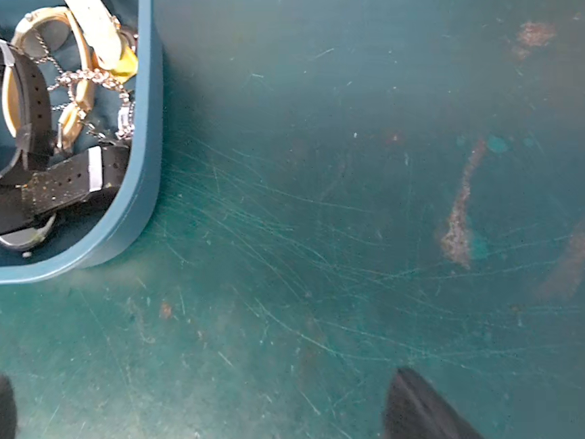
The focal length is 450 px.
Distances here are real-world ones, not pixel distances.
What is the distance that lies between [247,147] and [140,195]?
0.072m

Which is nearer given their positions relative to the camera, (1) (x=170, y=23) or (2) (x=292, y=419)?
(2) (x=292, y=419)

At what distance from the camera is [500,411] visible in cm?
21.9

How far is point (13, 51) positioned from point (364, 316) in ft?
0.682

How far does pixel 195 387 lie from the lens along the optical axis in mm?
214

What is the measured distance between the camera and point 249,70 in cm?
24.7

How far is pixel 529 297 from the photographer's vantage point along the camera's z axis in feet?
0.752

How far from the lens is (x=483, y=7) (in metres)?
0.258

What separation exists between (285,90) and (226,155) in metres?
0.046

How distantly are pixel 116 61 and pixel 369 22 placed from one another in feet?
0.456

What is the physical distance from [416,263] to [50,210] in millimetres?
176

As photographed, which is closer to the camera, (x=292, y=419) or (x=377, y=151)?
(x=292, y=419)

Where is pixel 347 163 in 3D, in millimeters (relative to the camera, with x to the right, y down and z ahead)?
(25, -27, 238)

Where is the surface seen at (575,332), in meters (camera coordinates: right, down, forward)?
(0.111, 0.040, 0.227)

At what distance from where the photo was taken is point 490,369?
0.222 metres

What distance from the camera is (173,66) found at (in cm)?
24.6

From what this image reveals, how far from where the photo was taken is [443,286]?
8.99 inches

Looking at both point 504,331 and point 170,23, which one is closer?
point 504,331

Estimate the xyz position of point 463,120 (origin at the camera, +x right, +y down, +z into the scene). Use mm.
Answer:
(80, -47, 245)

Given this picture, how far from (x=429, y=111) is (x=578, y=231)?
0.254 feet

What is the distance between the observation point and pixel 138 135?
170mm
